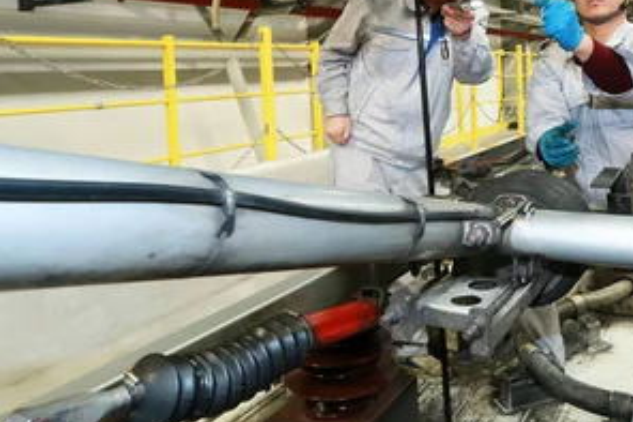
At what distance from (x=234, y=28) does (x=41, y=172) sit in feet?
16.5

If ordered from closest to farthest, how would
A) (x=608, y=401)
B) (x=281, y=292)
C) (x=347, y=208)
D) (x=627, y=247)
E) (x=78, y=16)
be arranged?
(x=347, y=208) < (x=627, y=247) < (x=281, y=292) < (x=608, y=401) < (x=78, y=16)

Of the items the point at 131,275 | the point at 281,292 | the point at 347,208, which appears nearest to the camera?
the point at 131,275

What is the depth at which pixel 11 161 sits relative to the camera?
50 cm

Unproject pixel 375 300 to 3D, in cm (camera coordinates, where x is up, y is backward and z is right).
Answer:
(-18, -126, 13)

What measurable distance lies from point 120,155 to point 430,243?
4.09m

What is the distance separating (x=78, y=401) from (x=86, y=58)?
3.96m

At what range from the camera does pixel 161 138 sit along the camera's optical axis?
488 centimetres

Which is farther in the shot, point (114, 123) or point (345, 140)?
point (114, 123)

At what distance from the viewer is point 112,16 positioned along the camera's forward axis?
440cm

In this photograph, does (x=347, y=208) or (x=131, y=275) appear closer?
(x=131, y=275)

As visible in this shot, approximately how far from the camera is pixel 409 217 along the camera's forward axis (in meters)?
0.91

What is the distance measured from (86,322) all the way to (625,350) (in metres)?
2.10

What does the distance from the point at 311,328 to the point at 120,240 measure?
0.58 meters

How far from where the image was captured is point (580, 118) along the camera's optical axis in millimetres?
1935

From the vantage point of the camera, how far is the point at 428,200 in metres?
1.03

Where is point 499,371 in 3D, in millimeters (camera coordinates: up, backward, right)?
(-541, -2082, 634)

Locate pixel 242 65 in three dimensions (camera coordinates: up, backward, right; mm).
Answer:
(1345, -5509, -656)

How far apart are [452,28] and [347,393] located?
40.4 inches

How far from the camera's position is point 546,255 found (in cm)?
105

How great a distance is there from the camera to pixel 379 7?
6.26 ft

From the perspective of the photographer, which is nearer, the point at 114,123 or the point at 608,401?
the point at 608,401

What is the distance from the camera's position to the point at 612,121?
1.85 metres
